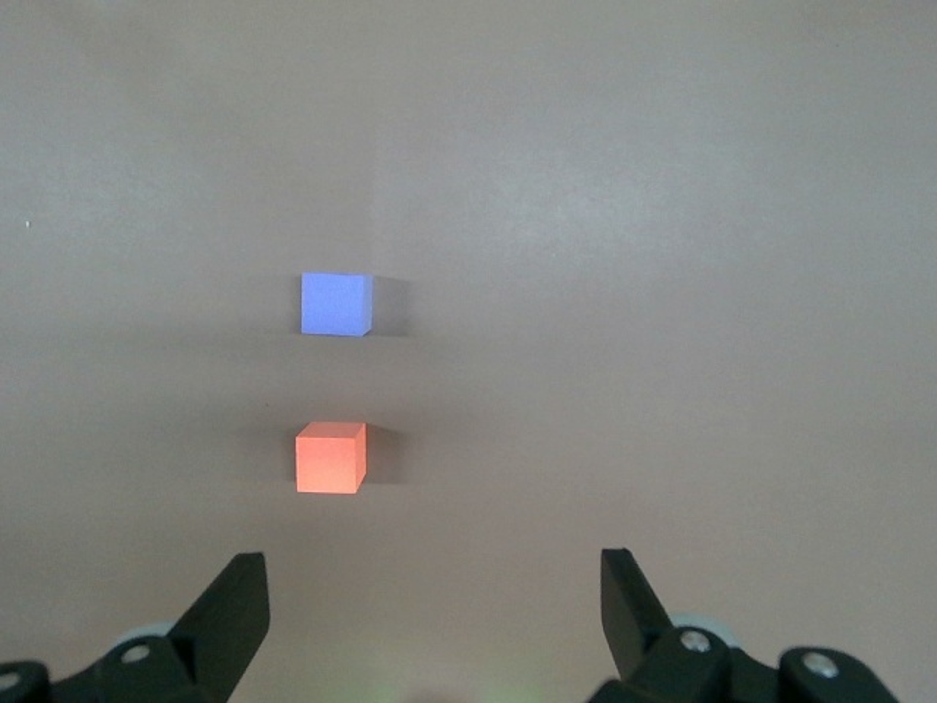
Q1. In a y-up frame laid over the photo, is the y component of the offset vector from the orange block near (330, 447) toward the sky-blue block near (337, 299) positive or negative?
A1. Positive

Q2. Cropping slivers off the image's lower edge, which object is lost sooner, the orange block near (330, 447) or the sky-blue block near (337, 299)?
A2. The orange block

